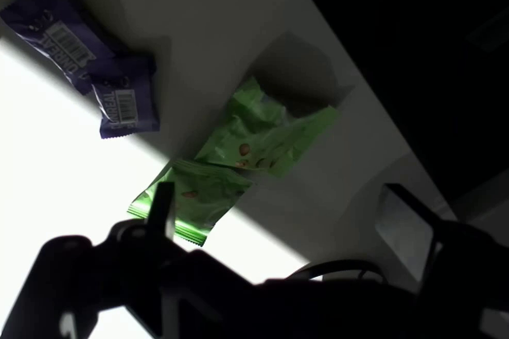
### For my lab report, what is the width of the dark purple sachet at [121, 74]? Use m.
0.040

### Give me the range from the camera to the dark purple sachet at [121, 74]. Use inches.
10.5

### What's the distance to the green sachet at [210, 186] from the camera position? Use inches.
13.5

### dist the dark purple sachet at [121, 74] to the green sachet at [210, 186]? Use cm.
13.2

